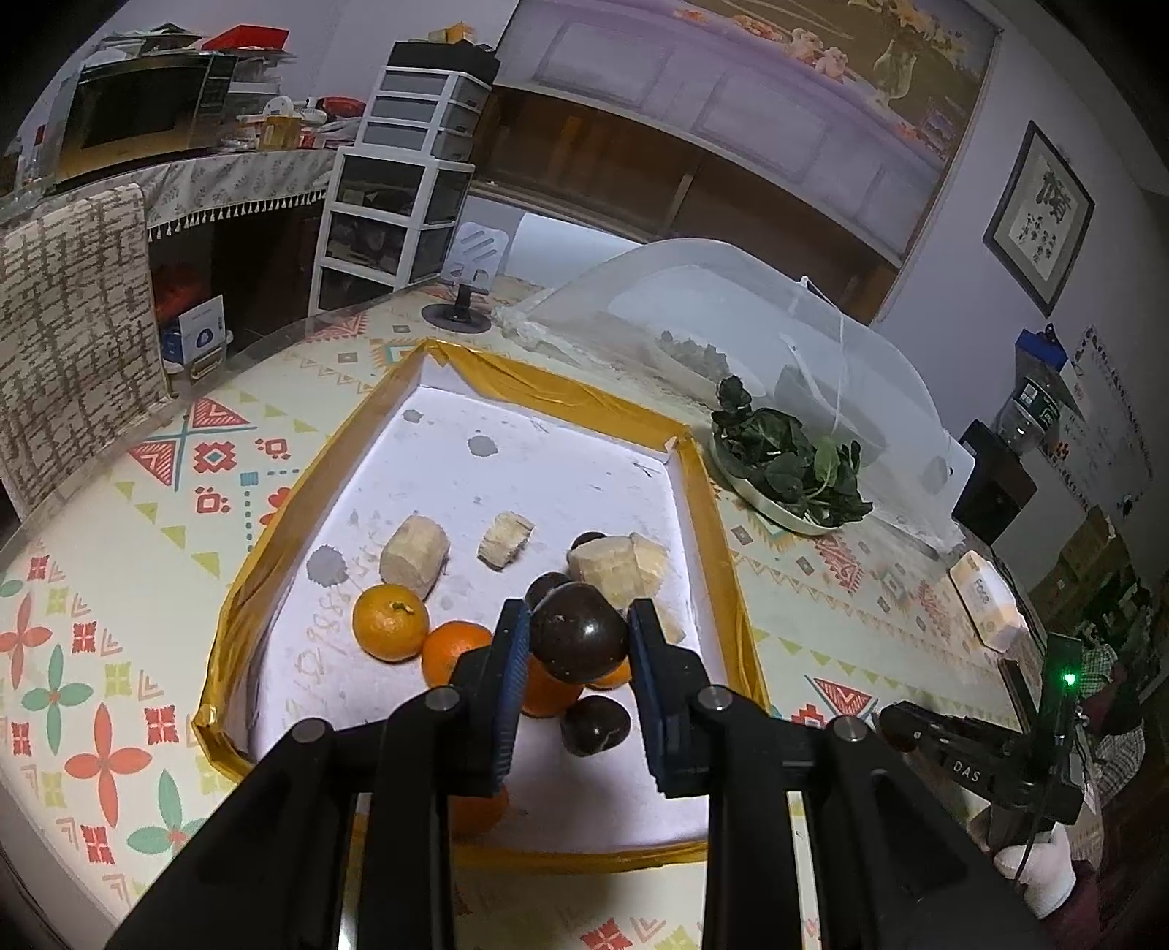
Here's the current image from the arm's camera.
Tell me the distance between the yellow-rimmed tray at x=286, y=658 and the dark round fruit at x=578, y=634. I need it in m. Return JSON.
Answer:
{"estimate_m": 0.137}
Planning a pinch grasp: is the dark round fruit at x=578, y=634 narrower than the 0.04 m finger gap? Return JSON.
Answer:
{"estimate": true}
